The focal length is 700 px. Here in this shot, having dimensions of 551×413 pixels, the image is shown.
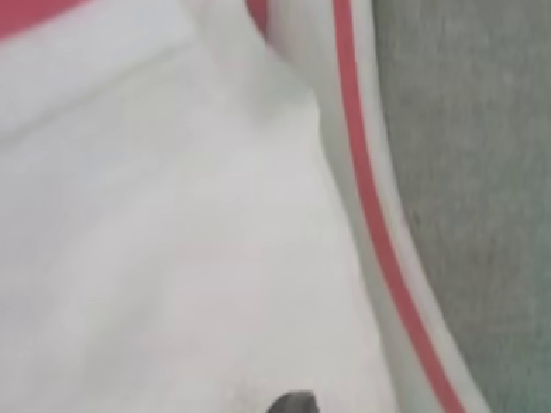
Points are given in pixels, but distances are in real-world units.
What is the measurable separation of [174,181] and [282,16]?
0.043 m

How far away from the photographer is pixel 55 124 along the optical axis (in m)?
0.157

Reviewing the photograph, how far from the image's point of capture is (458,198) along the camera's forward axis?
0.468 ft

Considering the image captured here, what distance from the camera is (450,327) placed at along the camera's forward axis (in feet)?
0.445

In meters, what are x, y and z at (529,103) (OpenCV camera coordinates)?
(0.052, -0.022, 0.145)

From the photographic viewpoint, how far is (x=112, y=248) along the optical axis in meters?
0.147

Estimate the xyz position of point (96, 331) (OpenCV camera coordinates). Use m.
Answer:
(-0.034, 0.024, 0.142)

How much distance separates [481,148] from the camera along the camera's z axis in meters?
0.144

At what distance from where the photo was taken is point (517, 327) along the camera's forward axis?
5.20 inches

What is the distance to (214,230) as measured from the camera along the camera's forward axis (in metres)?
0.141

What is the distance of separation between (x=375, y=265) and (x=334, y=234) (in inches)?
0.52

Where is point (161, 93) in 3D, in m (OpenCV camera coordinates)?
(-0.021, -0.021, 0.153)

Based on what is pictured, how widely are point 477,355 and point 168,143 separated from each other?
7.4 centimetres

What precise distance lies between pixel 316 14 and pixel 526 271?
70 mm

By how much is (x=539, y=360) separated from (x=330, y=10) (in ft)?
0.280

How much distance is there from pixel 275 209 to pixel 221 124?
0.021 meters

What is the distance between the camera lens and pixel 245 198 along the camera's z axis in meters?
0.141

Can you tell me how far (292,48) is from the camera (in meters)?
0.157
